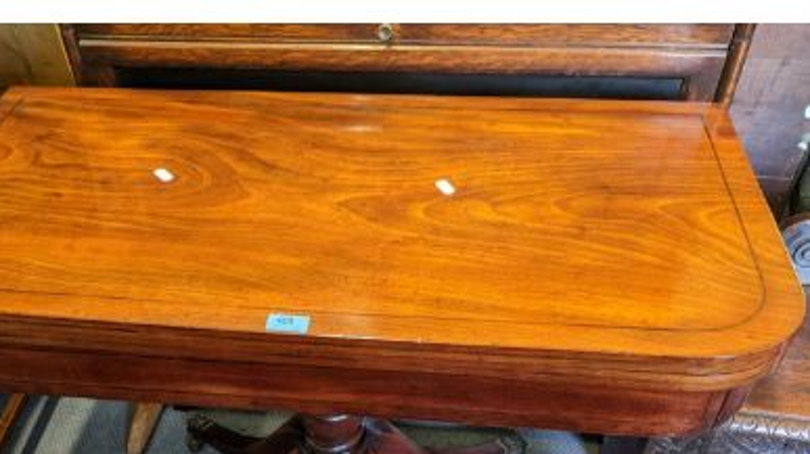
Prompt: The wooden cabinet @ (417,55) and the table apron @ (327,386): which is further from the camera?
Response: the wooden cabinet

